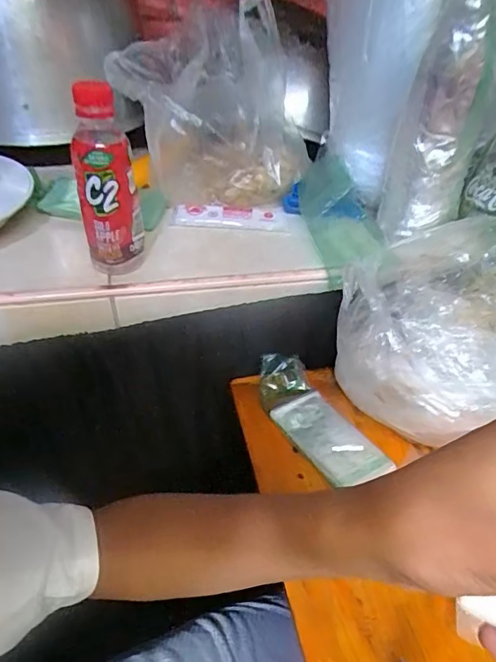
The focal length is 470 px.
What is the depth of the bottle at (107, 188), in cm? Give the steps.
Edges: (87, 80), (121, 272)
True size ≈ 17.4 cm
Size in the image = √((121 − 87)² + (272 − 80)²) = 195 px
Distance from the camera = focal length × true size / size in the image = 470 × 17.4 / 195 = 41.9 cm
